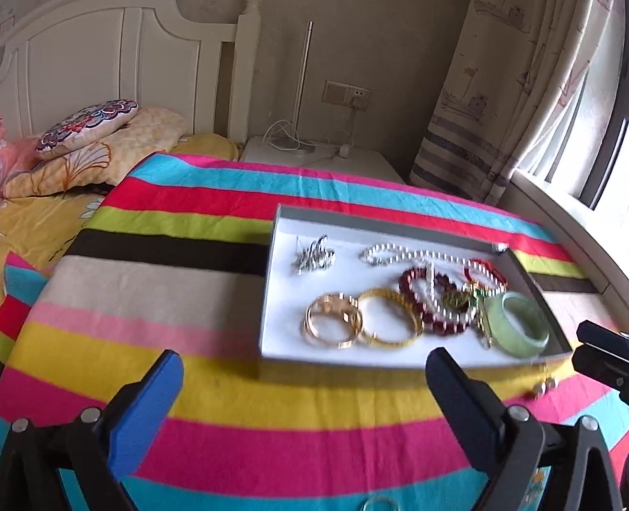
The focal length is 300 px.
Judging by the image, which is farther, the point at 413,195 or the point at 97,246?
the point at 413,195

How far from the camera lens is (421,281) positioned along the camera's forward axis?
28.0cm

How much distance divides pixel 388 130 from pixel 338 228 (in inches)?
37.63

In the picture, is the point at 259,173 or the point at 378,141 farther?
the point at 378,141

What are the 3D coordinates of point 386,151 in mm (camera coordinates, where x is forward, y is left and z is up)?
(1138, -297, 427)

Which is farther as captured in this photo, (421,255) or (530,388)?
(421,255)

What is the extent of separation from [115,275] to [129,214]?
10.2 cm

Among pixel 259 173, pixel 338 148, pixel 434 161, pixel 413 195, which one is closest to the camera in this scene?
pixel 259 173

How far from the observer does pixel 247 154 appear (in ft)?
2.886

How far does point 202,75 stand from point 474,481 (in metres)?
1.179

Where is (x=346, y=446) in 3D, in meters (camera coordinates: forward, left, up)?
(0.147, -0.020, -0.112)

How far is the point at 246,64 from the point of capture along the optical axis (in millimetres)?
843

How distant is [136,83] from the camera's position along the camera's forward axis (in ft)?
2.662

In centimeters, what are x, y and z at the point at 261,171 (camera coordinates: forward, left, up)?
(41.9, 7.8, 12.4)

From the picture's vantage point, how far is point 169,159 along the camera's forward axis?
0.382 meters

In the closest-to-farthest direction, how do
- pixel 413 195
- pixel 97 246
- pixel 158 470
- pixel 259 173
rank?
pixel 158 470 → pixel 97 246 → pixel 259 173 → pixel 413 195

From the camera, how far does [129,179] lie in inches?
12.94

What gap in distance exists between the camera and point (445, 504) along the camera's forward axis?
118 mm

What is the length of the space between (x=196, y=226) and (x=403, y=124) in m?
1.046

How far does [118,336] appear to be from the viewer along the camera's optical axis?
17.3 centimetres

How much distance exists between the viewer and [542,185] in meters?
0.598

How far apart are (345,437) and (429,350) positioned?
100 mm

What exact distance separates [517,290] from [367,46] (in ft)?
3.261
